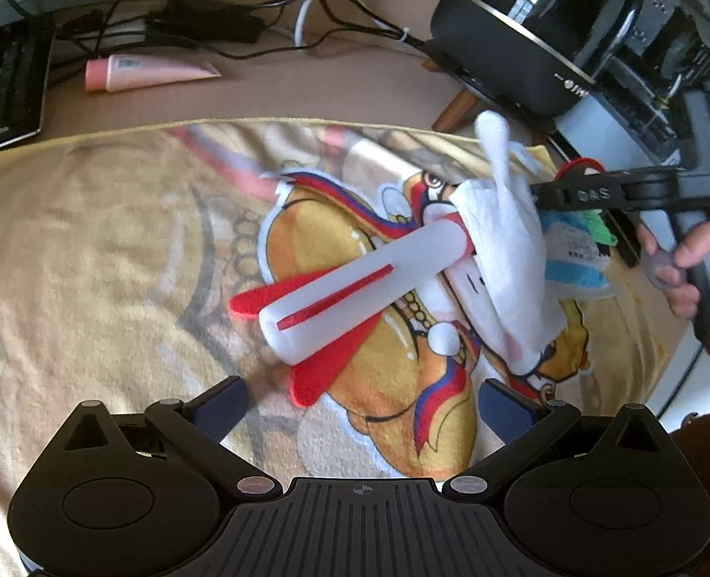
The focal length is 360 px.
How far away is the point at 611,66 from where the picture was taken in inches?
14.27

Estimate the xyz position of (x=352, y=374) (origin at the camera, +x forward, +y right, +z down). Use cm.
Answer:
(17.2, -0.1, 4.1)

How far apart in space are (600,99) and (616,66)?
0.213ft

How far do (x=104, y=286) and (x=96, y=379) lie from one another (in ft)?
0.154

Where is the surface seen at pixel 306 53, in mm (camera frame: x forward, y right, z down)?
(347, -56, -267)

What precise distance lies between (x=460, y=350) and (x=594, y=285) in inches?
5.55

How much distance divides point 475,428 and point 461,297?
0.084m

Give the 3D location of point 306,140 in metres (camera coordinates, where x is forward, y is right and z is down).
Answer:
(0.253, -0.037, -0.110)

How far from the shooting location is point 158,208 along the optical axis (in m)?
0.179

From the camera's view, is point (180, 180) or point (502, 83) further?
point (502, 83)

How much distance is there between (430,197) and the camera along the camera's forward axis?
0.269 metres

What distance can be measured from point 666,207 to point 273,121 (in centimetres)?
27.7

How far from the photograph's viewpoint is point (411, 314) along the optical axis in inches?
8.01

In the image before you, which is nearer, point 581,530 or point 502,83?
point 581,530

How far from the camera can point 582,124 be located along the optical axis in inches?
15.87

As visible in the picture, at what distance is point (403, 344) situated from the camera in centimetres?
19.1

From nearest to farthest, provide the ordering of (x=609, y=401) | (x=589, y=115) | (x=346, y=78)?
(x=609, y=401), (x=346, y=78), (x=589, y=115)

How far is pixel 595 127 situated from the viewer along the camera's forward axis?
0.388m

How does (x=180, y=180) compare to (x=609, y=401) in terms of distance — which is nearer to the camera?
(x=180, y=180)

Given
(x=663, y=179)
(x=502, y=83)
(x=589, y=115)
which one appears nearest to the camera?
(x=663, y=179)

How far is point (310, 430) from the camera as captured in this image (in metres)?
0.149

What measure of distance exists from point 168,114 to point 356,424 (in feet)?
0.799

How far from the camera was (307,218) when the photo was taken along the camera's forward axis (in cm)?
21.3
